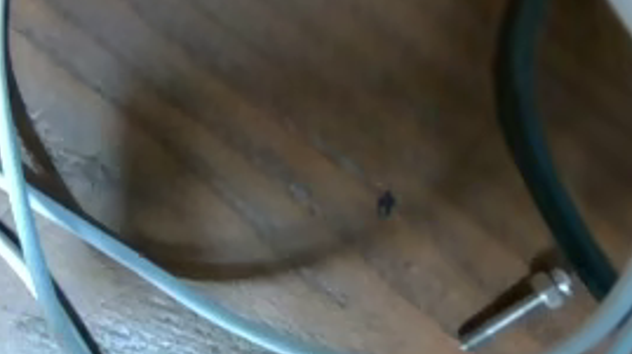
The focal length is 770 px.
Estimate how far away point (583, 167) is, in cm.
13.3
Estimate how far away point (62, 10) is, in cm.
12.2
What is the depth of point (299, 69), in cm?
12.6
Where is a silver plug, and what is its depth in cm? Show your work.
Location: (548, 289)
Edges: (459, 332), (571, 279)
Size in pixels = sqrt((571 - 459)^2 + (332 - 279)^2) = 124 px
Real size: about 2.2 cm
Depth = focal length * real size / size in pixels = 770 * 2.2 / 124 = 13.7 cm
